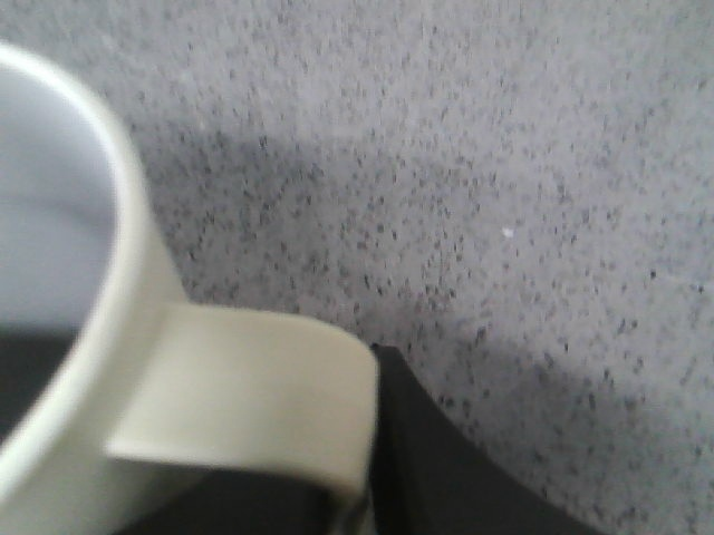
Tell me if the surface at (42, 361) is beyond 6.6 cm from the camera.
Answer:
Yep
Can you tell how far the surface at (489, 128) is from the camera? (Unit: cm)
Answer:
20.6 cm
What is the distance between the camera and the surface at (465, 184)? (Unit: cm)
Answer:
19.4 cm
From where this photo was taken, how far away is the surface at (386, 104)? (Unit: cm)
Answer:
21.2 cm
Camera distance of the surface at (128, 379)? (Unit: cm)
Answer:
7.4 cm
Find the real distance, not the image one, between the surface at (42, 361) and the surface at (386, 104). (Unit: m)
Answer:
0.144 m
